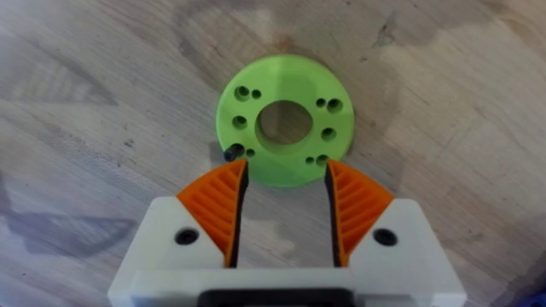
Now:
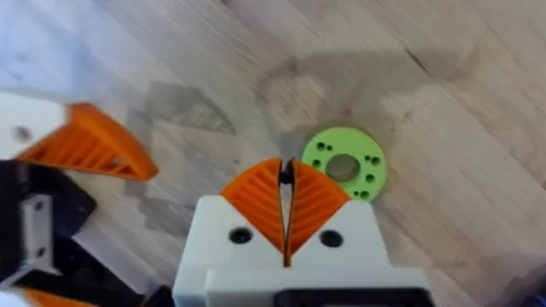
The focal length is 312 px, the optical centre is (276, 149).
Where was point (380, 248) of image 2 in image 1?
on the gripper
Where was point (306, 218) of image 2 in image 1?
on the gripper
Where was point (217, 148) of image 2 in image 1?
[91, 126]
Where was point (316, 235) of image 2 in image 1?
on the gripper
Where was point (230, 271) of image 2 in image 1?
on the gripper
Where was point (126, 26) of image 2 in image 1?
out of view
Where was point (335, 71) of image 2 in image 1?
out of view
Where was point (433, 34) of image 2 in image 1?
out of view
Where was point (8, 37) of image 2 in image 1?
out of view
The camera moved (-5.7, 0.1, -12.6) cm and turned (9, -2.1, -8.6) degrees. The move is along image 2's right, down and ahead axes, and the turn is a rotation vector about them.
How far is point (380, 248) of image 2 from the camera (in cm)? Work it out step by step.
Same point in image 1: it moves with the camera, so can't triangulate
Depth ≈ 11.0 cm
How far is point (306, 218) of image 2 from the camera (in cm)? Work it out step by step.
Same point in image 1: it moves with the camera, so can't triangulate
Depth ≈ 13.0 cm
